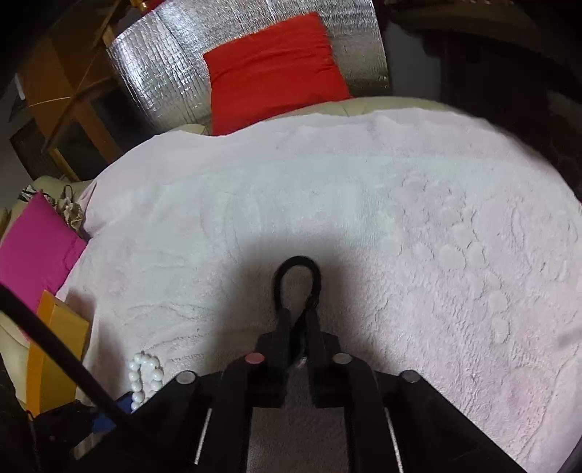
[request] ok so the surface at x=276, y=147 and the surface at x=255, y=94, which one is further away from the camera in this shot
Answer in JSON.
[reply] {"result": "surface at x=255, y=94"}
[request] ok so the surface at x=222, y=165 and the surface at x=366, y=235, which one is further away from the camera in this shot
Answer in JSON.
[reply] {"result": "surface at x=222, y=165"}
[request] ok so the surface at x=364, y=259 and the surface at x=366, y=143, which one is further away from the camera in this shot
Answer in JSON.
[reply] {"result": "surface at x=366, y=143"}
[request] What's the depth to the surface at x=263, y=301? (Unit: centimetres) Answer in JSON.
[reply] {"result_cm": 15.1}
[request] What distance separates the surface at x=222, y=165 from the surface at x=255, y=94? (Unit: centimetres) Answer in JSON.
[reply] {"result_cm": 35.2}
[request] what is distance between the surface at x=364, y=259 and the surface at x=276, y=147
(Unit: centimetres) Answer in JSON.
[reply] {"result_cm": 22.0}
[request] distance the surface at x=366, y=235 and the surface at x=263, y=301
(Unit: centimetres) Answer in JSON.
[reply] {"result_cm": 8.8}
